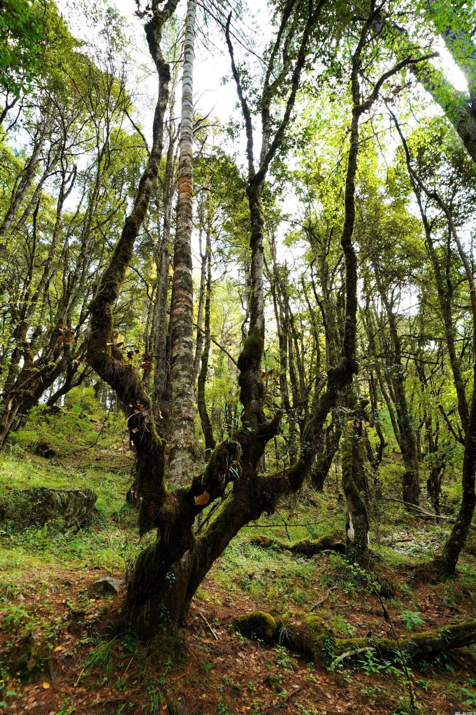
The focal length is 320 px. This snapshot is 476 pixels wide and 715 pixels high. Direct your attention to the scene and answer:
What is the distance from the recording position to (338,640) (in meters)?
4.65

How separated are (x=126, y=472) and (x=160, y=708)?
9017 mm

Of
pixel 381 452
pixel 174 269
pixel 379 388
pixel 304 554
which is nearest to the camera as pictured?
pixel 174 269

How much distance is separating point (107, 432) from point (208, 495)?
12.0m

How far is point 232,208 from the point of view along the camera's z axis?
11.3m

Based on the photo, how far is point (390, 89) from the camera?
709cm

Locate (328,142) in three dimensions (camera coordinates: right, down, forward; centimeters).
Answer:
(323, -765, 1132)

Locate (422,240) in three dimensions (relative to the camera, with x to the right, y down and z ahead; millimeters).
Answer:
(7625, -4808, 13101)

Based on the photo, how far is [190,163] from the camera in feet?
19.8

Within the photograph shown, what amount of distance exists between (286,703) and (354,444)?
5.13 metres

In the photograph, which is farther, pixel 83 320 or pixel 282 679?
pixel 83 320

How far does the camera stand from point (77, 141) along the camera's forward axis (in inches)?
462

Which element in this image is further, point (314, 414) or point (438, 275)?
point (438, 275)

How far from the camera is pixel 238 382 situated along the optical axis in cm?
500

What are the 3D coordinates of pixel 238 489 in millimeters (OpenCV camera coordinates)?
(11, 1866, 4494)

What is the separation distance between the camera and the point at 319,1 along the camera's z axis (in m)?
5.49

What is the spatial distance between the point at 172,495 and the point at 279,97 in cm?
805

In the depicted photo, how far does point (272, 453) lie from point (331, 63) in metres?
12.2

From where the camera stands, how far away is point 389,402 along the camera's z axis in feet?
49.1

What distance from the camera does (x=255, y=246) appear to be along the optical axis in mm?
5767

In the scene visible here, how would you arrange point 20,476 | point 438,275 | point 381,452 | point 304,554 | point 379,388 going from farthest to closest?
point 379,388 > point 381,452 > point 438,275 > point 304,554 > point 20,476

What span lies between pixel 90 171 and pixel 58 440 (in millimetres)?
10513
